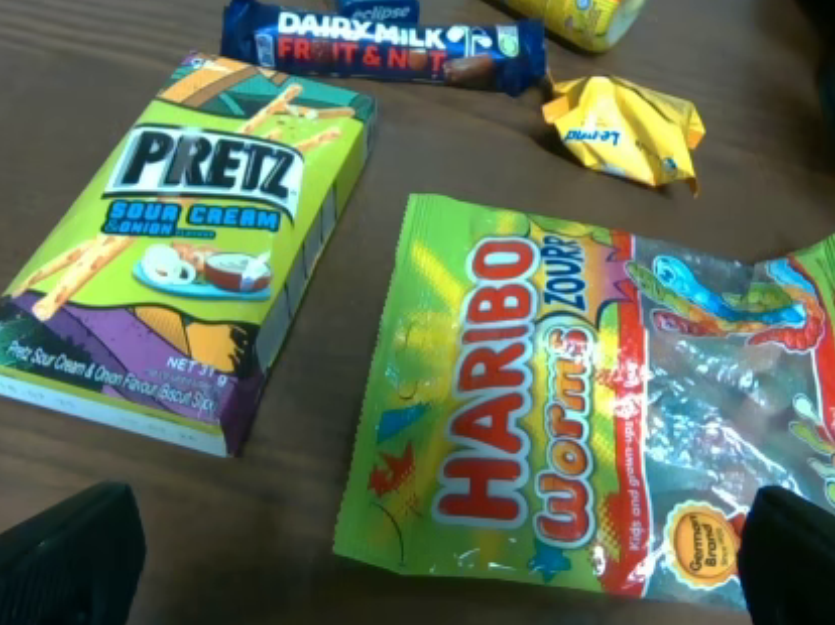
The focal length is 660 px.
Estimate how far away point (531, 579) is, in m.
0.18
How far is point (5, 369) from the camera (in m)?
0.18
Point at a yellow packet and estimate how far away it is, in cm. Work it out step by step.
Pixel: (630, 130)
Edge pixels: (543, 106), (695, 148)
Apparent size = √((695 - 543)² + (148 - 106)²) = 158 px
Real size ≈ 6.5 cm
Depth = focal length · real size / apparent size = 660 · 6.5 / 158 = 27.2 cm
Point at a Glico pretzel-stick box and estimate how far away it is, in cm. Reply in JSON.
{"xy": [130, 337], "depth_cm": 18.5}
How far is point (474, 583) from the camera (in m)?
0.19
